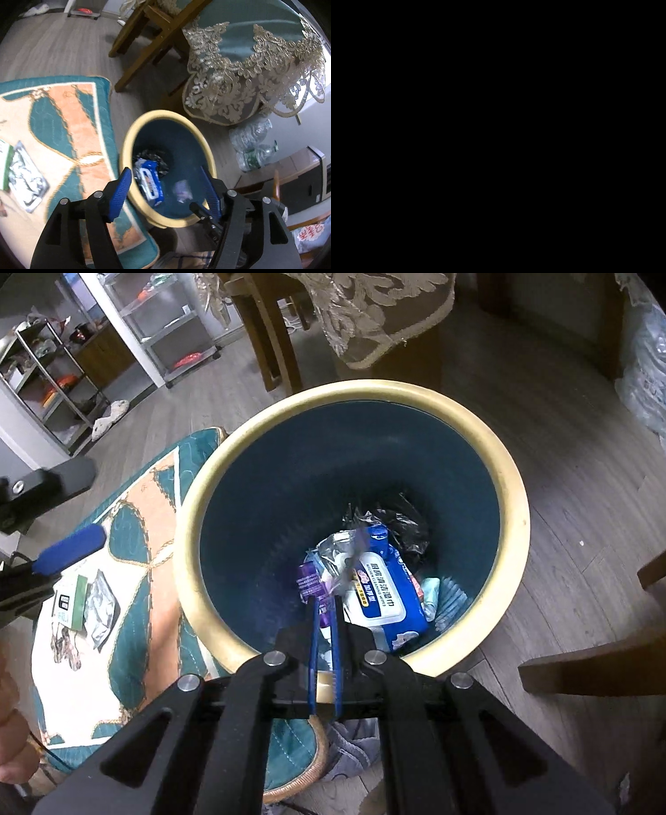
Relative to the camera, is point <521, 670> nearer than point <94, 607>? (Y/N)
Answer:
N
camera to the blue wipes pack at <381, 600> distance pls
Answer:
27.8 centimetres
Could you estimate how far the blurred foil scrap at <349, 560> is from the camera?
Answer:
30.6 centimetres
Estimate the distance from the camera to point <324, 524>.
Answer:
34.9 centimetres
which is deeper point <159, 689> or point <404, 521>
Answer:
point <404, 521>
please estimate depth for point <125, 484>
Answer:
32.4 centimetres
Please compute the straight-line distance between point <404, 521> and the blue wipes pack at <381, 600>.
Answer:
9.9 centimetres
